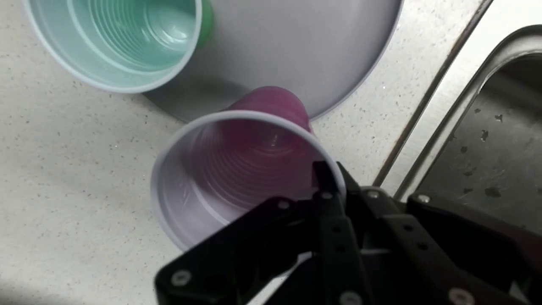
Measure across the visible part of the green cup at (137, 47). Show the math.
Actual size ≈ 8.3 cm
Edges: (44, 47), (196, 47)
Apparent size = 196 - 44 = 152 px
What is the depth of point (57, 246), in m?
0.35
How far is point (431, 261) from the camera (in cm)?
8.1
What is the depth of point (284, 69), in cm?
28.6
